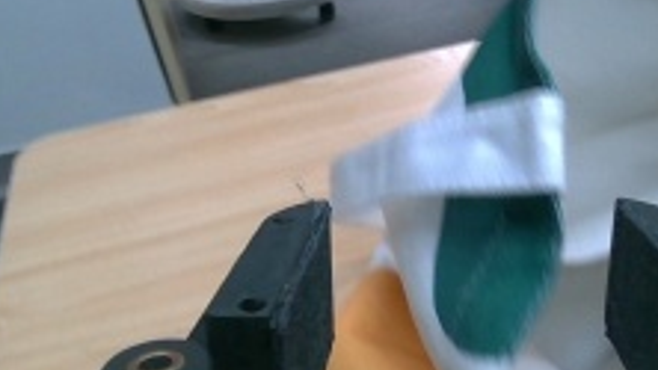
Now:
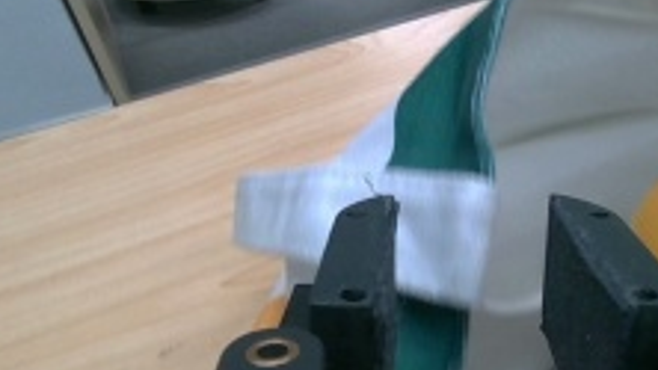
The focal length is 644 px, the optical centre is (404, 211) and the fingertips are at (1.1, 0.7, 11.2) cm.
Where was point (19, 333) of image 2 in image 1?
[132, 281]
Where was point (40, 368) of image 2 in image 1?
[150, 311]
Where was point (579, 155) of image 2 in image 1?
[643, 148]
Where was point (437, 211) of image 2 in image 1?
[518, 126]
